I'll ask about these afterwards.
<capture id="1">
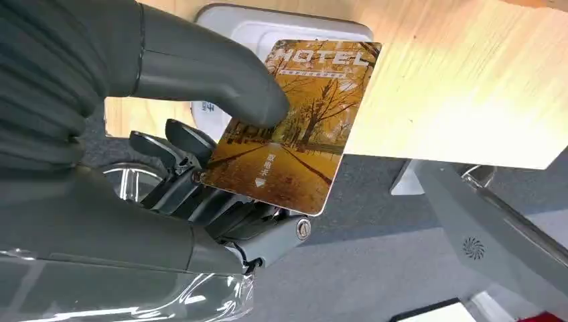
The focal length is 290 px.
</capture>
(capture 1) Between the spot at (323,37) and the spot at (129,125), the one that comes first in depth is the spot at (323,37).
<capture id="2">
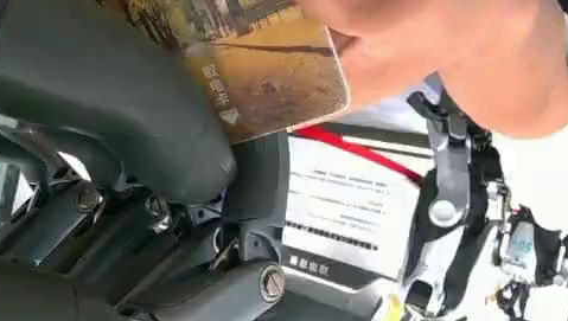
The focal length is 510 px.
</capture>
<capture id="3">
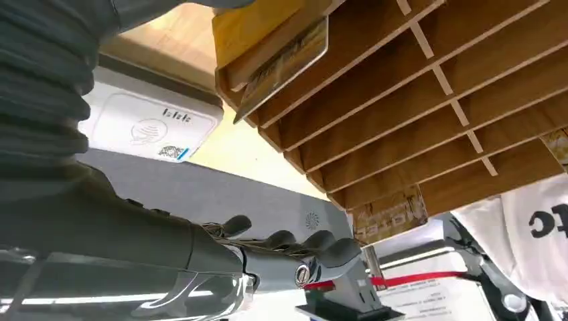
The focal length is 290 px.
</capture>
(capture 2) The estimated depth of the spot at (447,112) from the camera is 1710 mm.
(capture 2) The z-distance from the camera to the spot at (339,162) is 7076 mm.
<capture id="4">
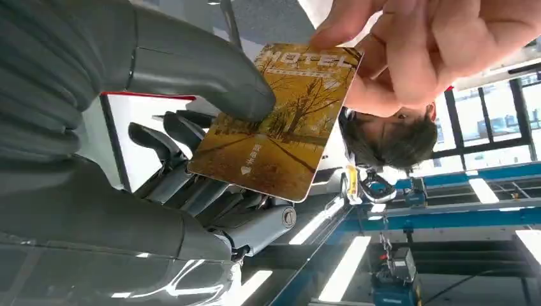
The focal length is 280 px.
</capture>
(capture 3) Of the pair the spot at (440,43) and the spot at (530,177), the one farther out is the spot at (530,177).
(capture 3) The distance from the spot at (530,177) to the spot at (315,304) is 1303 mm.
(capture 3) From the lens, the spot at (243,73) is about 161 mm away.
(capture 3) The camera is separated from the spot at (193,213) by 2547 mm.
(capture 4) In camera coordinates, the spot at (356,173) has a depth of 1935 mm.
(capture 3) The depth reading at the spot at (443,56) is 140 mm.
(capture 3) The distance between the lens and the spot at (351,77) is 173 mm.
